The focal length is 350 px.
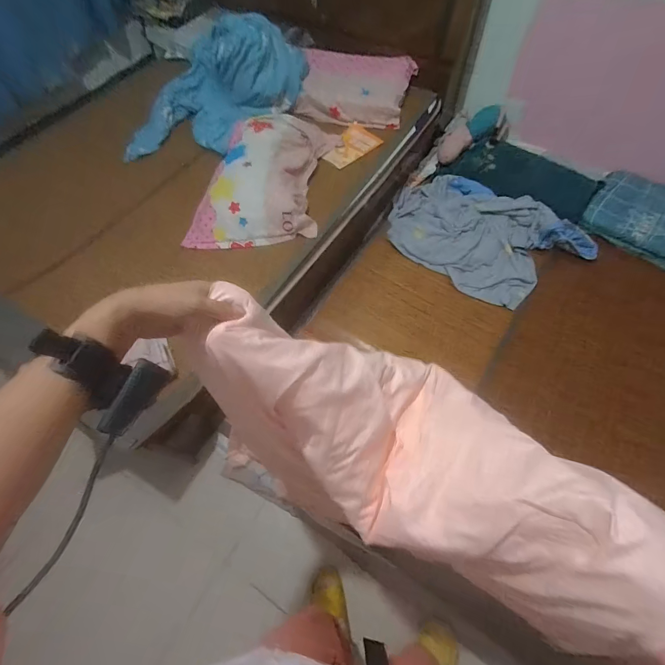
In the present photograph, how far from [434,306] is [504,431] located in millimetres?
1069

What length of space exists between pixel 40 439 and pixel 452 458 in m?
0.463

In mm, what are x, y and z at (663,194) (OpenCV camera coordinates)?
(1383, -577, 1484)

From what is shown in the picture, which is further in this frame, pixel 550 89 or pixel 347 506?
pixel 550 89

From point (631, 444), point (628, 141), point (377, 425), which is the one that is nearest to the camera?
point (377, 425)

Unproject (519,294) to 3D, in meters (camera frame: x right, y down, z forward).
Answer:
(0.783, -0.158, 1.485)

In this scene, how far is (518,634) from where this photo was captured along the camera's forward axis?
36.74 inches

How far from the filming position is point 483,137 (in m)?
1.757

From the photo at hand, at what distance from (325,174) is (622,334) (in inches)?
52.52

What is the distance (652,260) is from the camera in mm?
1457

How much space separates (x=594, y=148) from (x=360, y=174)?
4.006ft

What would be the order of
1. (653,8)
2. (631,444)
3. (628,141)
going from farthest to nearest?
1. (628,141)
2. (653,8)
3. (631,444)

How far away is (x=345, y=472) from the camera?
48.2cm

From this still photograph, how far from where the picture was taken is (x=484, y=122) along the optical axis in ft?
5.663

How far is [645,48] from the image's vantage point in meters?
1.475

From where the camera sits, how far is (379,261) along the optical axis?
66.64 inches

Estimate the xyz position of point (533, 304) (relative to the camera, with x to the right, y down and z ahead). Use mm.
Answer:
(893, -122, 1576)

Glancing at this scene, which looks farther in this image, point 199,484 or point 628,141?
point 628,141

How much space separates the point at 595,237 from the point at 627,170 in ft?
1.537

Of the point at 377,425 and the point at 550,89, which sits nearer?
the point at 377,425

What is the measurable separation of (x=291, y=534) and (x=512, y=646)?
0.657m

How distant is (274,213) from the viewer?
48.86 inches

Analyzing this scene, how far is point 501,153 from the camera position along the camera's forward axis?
1.742m
